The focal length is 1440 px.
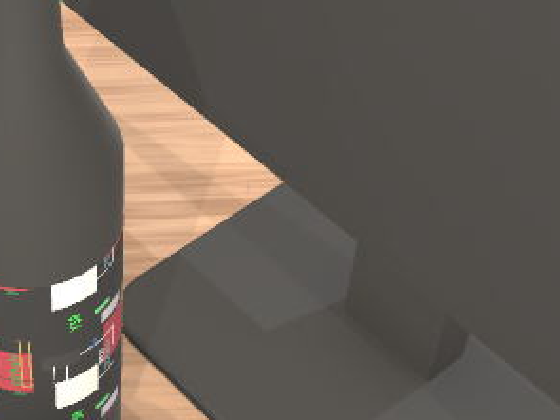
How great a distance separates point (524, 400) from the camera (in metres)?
0.702

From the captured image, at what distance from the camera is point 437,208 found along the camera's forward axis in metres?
0.613

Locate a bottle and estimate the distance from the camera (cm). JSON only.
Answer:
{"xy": [27, 208], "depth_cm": 51.2}

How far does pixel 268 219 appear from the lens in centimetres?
76.3

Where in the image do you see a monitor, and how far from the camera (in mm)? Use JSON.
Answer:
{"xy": [532, 84], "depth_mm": 536}

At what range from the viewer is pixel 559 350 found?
1.974ft
